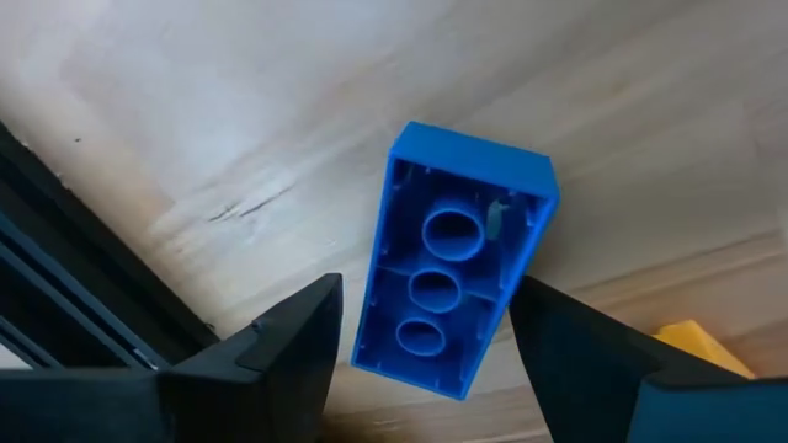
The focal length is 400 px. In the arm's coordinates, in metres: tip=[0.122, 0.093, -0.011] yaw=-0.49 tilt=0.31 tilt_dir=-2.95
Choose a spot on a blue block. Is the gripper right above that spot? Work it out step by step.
Blue block: pixel (454, 277)
Going straight down, the gripper lands at: (433, 295)
Offset right in the image ≈ 0.006 m
Offset up in the image ≈ 0.017 m
Image right, in the arm's axes = (cos(yaw), sin(yaw)) = (cos(-0.49), sin(-0.49)) = (0.882, -0.471)
Image up, in the arm's axes = (-sin(yaw), cos(yaw)) = (0.471, 0.882)
Move = offset right × image right + offset up × image up = 0.006 × (0.882, -0.471) + 0.017 × (0.471, 0.882) = (0.013, 0.012) m
New position = tip + move = (0.122, 0.093) + (0.013, 0.012) = (0.135, 0.105) m
Length of the move = √(0.013² + 0.012²) = 0.018 m
Lined up (within 0.02 m)? 0.018 < 0.02, so yes
